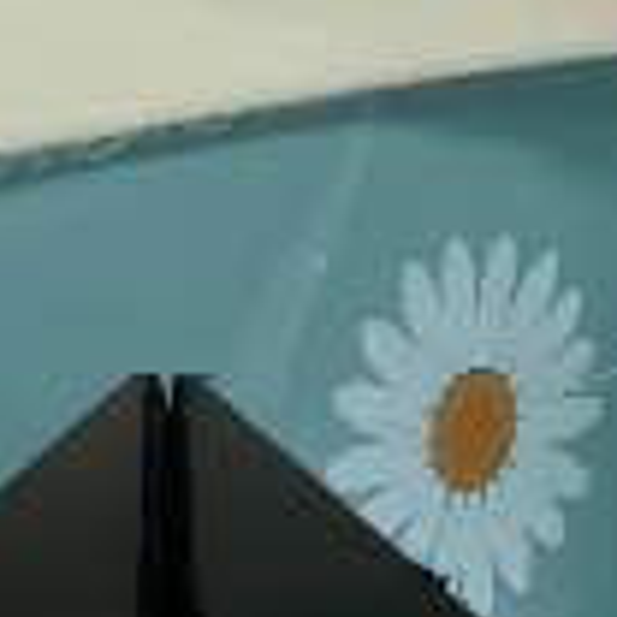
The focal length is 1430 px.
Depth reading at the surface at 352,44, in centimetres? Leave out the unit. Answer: 39
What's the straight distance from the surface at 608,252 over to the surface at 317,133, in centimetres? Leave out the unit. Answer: 13
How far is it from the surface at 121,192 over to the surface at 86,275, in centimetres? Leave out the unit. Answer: 2
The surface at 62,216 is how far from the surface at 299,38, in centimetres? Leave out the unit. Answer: 9
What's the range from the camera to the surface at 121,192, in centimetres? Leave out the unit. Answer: 35
